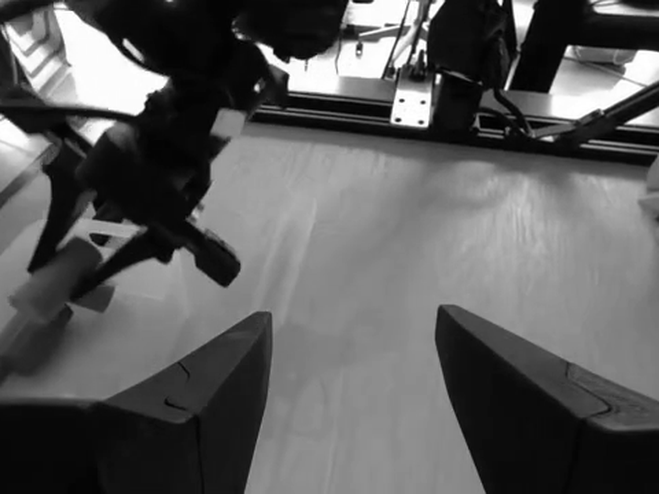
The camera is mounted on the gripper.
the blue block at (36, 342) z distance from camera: 34.2 cm
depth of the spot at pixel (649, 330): 40.7 cm
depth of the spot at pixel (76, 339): 37.3 cm
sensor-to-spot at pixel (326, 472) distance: 31.1 cm
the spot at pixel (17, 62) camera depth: 222.2 cm
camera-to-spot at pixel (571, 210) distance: 51.5 cm
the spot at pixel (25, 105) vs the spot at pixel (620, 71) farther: the spot at pixel (620, 71)
